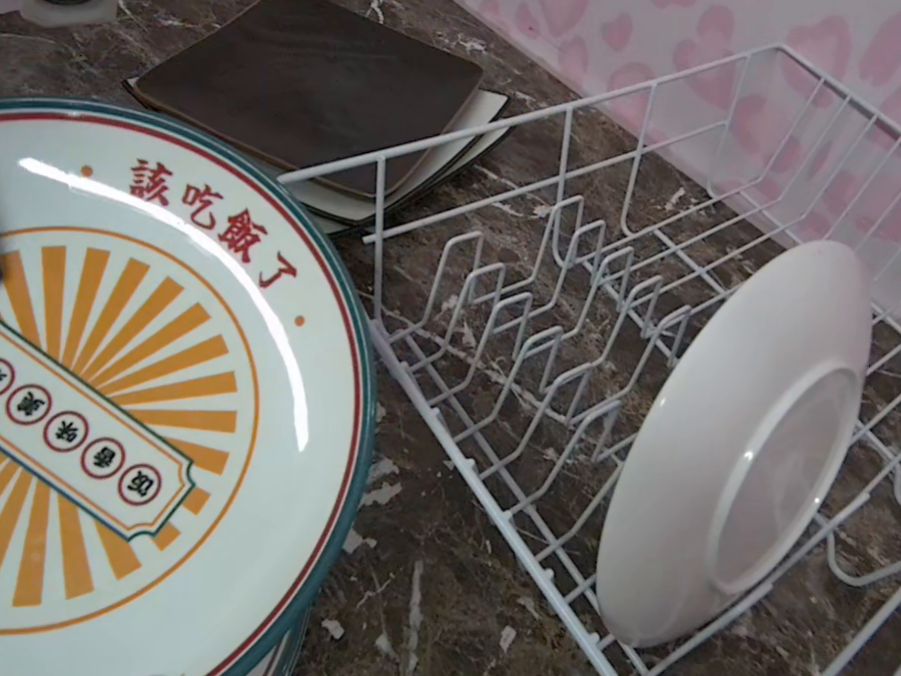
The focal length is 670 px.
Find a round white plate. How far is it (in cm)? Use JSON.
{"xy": [733, 463], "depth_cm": 25.8}
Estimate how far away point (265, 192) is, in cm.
24.9
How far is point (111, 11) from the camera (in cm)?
25.4
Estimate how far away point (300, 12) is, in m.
0.578
